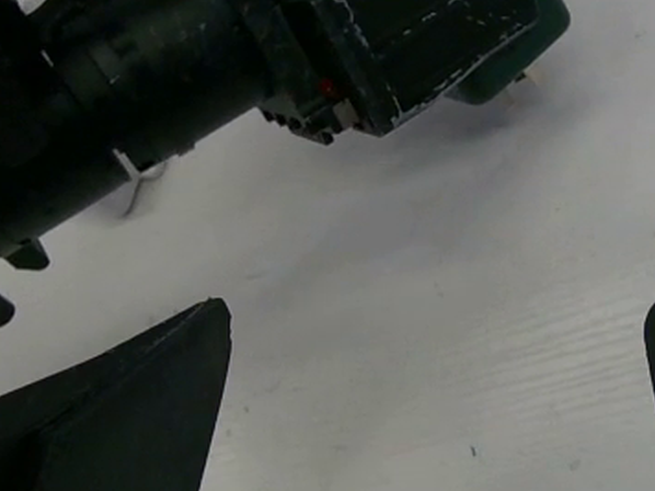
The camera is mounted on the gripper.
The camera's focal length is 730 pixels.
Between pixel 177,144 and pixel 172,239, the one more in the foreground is pixel 177,144.
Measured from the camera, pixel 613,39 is 13.1 inches away.
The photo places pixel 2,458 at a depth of 3.1 inches.
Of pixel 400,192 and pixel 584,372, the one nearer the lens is pixel 584,372.
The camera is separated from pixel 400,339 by 13.1 inches.
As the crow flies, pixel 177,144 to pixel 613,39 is 8.5 inches.
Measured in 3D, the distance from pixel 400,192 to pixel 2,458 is 11.4 inches.
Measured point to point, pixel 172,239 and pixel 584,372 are 8.9 inches apart.
